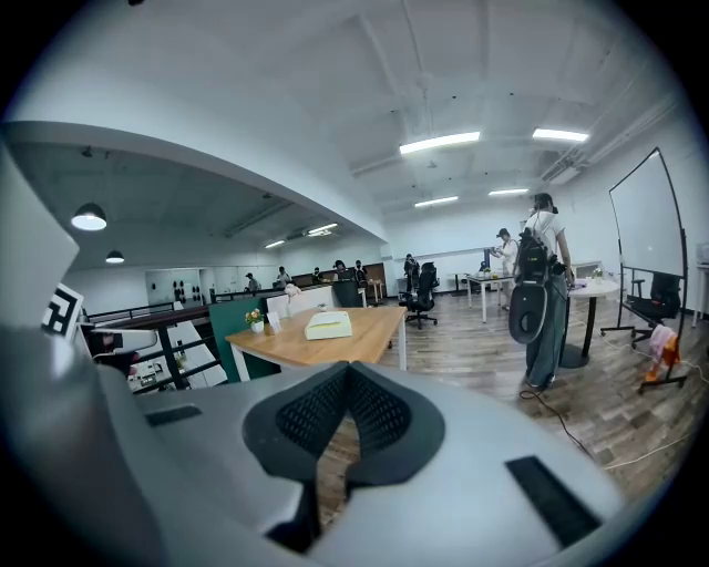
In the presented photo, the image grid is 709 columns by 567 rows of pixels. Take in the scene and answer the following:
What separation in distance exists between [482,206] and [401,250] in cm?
322.0

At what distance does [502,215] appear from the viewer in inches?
167.54

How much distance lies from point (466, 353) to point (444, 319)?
56.52 inches

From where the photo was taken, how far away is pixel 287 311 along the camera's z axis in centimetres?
137.5

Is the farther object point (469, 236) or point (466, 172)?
point (469, 236)

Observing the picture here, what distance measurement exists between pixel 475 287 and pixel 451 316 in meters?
2.65

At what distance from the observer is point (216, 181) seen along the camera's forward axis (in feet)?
8.99

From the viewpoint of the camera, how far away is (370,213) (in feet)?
14.57

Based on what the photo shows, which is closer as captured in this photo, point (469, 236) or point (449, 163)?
point (449, 163)

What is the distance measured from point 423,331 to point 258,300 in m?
2.46

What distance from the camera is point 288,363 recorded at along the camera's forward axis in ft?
2.14

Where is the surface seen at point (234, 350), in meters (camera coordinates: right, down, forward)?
(-0.799, 0.483, 0.932)

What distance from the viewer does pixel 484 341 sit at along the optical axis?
1.81m

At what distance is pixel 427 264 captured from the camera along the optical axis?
273.8cm

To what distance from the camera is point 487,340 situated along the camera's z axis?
180.8cm

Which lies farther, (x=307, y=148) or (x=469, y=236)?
(x=469, y=236)

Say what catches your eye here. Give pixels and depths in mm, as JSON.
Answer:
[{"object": "folder", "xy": [328, 325], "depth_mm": 848}]

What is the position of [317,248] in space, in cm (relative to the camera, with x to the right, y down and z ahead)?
(-140.8, -118.9, 641.7)
